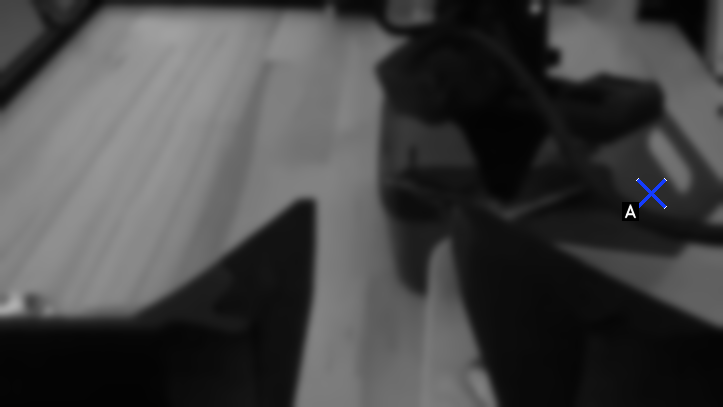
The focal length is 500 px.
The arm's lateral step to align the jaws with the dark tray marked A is 8 inches to the right.
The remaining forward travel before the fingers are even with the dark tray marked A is 9 inches.
